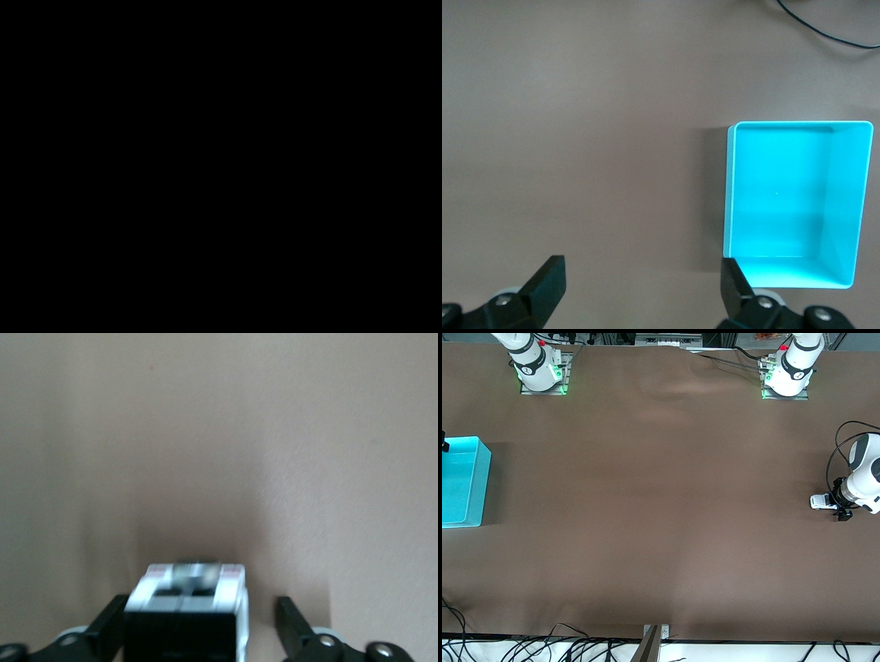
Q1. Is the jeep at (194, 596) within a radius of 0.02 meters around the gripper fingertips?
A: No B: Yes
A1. A: No

